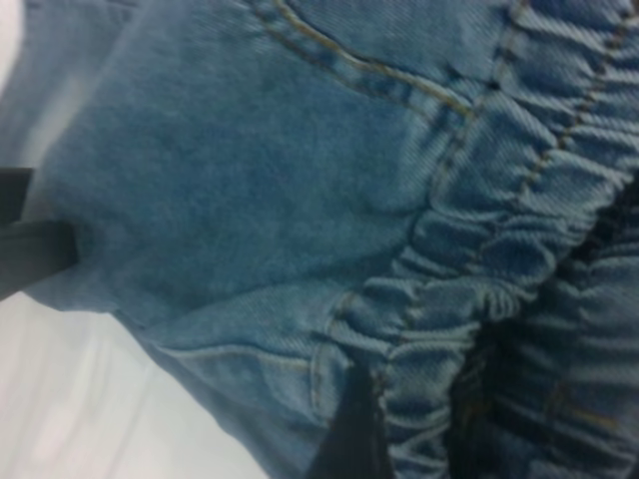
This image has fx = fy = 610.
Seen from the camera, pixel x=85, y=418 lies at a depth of 0.331 meters.
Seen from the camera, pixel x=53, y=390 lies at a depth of 0.359 meters.
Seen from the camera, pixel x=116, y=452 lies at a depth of 0.306 meters.
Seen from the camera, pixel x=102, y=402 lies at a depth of 0.320 meters.
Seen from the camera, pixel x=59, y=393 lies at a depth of 0.354 meters.
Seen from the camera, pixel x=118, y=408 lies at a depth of 0.309 meters.
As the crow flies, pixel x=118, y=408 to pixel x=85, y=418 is 0.035 meters.
